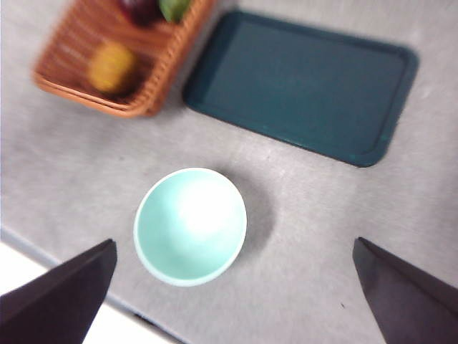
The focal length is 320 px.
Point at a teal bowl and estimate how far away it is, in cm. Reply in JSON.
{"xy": [189, 226], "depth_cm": 38.5}
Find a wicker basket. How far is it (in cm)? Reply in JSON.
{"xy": [91, 21], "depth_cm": 47.3}
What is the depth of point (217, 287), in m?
0.358
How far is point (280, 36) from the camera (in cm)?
43.9
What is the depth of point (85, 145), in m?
0.454
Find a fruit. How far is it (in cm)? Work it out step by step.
Pixel: (113, 64)
Opposite edges: (102, 92), (125, 47)
Size in pixels = √((125 - 102)² + (92 - 47)²) = 51 px
Real size ≈ 6.7 cm
Distance = focal length × real size / size in pixels = 320 × 6.7 / 51 = 42.0 cm
